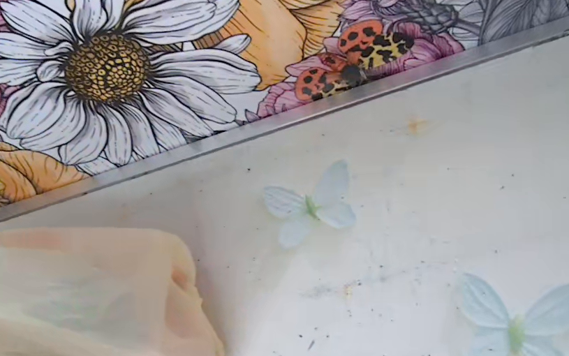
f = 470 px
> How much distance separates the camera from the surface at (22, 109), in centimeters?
Around 59.4 cm
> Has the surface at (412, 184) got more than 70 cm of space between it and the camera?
No
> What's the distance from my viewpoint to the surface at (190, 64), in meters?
Around 0.562 m
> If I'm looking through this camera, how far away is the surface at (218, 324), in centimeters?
Around 49.3 cm
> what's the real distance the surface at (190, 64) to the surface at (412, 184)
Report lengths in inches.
Around 11.1 in
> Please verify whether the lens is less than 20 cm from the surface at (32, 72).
No
